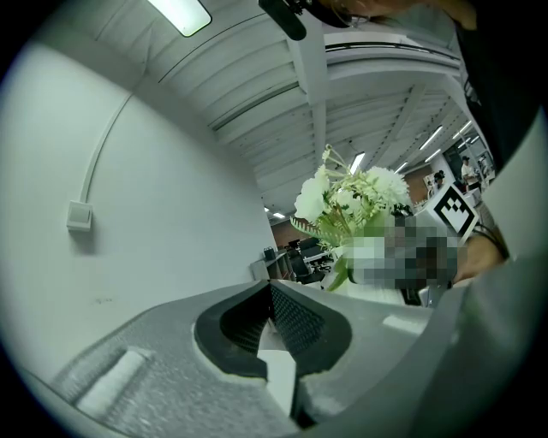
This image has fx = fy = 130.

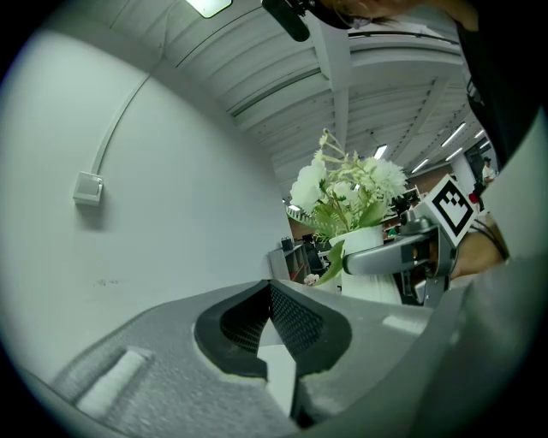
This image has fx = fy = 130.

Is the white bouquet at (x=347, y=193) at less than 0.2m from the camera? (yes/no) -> yes
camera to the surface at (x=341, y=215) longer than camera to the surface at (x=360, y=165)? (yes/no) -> yes
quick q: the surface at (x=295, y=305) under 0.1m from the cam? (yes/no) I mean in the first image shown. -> yes
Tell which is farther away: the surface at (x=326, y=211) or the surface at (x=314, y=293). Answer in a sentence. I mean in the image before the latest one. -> Of the surface at (x=326, y=211) and the surface at (x=314, y=293), the one sitting further away is the surface at (x=326, y=211).
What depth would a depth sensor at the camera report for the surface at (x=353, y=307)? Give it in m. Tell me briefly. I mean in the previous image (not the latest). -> Measured from the camera, the surface at (x=353, y=307) is 0.058m away.
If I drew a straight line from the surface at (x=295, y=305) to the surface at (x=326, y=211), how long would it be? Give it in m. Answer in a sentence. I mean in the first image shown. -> The surface at (x=295, y=305) and the surface at (x=326, y=211) sit about 0.112m from each other.
